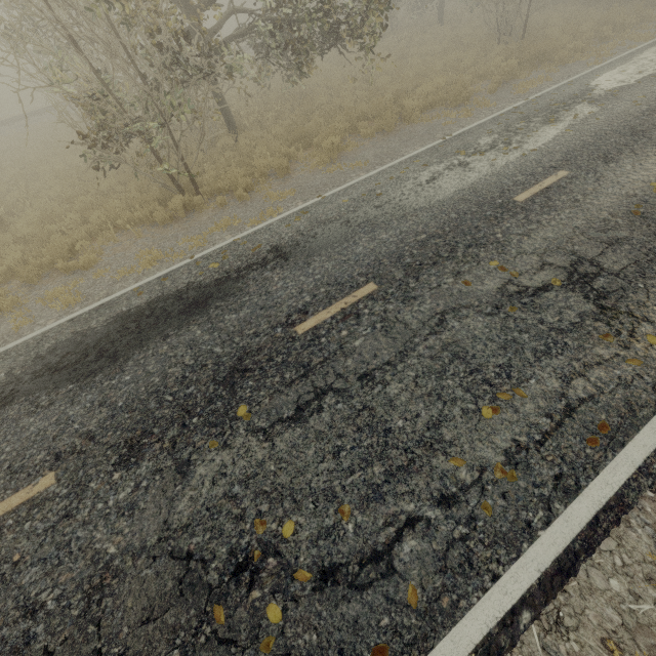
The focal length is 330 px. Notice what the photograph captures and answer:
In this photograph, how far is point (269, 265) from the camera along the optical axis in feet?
20.7

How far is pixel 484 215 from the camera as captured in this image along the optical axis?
6.14 m

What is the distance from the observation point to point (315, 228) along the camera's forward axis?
7.00 meters

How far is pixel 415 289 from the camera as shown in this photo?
16.8ft

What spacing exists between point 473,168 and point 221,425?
7.56 metres

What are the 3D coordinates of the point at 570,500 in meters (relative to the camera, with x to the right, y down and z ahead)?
(2.25, 1.60, 3.04)

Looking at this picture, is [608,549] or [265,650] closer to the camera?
[265,650]

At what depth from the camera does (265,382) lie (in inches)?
173

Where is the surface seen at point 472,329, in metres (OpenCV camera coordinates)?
(1.95, 0.02, 4.44)

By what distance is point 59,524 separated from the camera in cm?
358

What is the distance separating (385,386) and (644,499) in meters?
2.59

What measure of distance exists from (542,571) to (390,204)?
21.1 ft

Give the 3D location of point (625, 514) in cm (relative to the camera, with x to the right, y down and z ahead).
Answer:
(272, 170, 299)

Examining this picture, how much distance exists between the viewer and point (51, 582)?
3.22 meters

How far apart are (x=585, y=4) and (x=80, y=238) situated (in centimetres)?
2723

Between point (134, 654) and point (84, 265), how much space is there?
25.7ft

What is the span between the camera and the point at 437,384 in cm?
398

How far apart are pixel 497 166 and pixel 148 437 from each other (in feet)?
27.9

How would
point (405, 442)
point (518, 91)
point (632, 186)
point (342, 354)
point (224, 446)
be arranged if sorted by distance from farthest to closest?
point (518, 91) → point (632, 186) → point (342, 354) → point (224, 446) → point (405, 442)

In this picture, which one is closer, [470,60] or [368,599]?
[368,599]

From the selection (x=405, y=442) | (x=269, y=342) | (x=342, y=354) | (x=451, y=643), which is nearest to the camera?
(x=451, y=643)

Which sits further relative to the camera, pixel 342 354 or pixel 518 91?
pixel 518 91

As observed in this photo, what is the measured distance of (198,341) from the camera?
16.9ft
